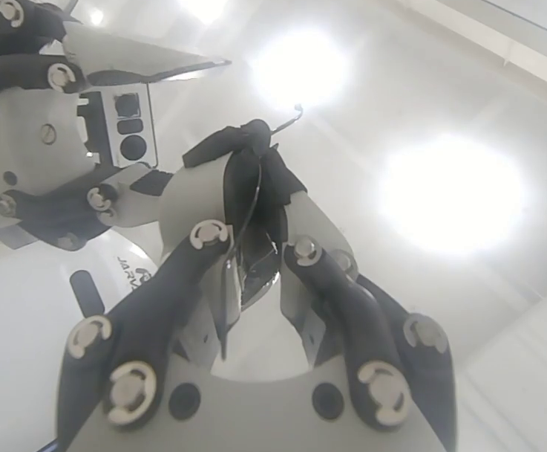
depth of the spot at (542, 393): 2.00 m.
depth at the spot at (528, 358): 2.07 m.
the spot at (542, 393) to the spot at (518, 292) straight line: 0.56 m.
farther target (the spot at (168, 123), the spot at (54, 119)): The spot at (168, 123).
